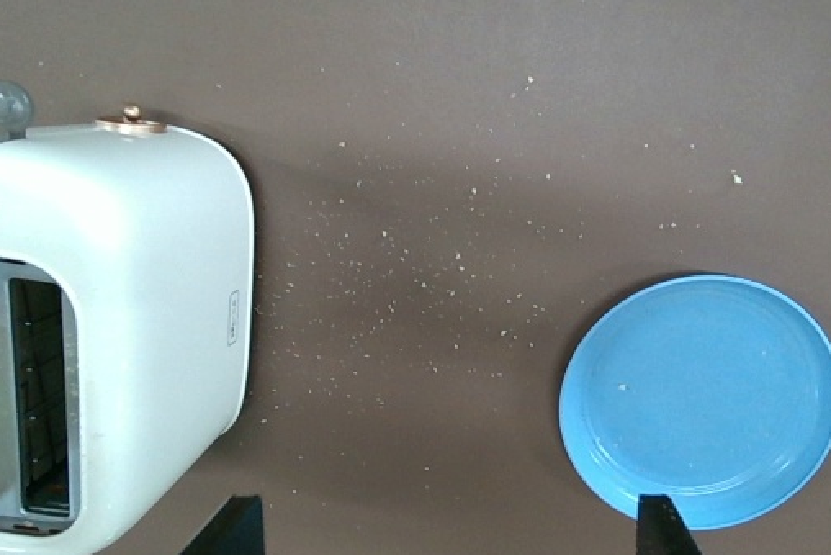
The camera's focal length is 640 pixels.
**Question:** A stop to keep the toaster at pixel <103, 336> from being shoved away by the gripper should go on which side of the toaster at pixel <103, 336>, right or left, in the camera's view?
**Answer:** Left.

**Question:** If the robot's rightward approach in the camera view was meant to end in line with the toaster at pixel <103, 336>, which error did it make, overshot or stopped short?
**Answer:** Overshot.

